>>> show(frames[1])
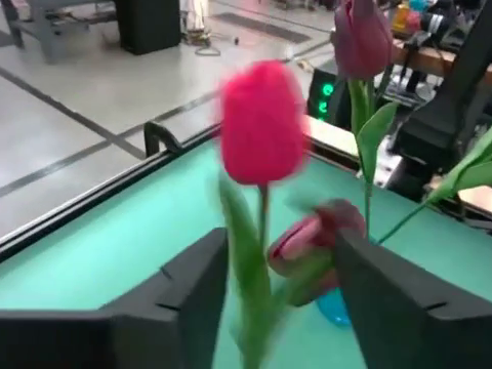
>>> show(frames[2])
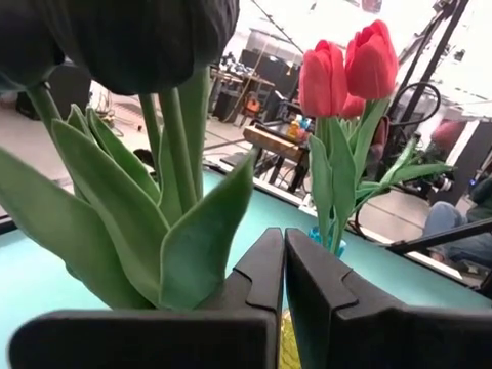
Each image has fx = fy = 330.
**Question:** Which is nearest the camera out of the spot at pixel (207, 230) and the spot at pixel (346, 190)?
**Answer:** the spot at pixel (207, 230)

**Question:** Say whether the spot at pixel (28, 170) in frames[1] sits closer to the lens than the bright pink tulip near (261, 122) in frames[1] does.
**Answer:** no

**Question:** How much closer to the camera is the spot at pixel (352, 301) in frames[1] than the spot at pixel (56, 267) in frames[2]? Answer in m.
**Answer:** 0.299 m

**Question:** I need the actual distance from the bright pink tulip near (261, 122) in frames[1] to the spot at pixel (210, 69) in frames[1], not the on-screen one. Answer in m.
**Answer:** 3.380 m

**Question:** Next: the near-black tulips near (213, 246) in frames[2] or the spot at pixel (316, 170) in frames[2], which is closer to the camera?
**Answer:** the near-black tulips near (213, 246) in frames[2]

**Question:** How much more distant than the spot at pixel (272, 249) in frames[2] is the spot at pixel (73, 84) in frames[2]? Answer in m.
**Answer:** 3.338 m

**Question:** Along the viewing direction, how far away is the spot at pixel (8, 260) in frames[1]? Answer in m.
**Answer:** 0.420 m

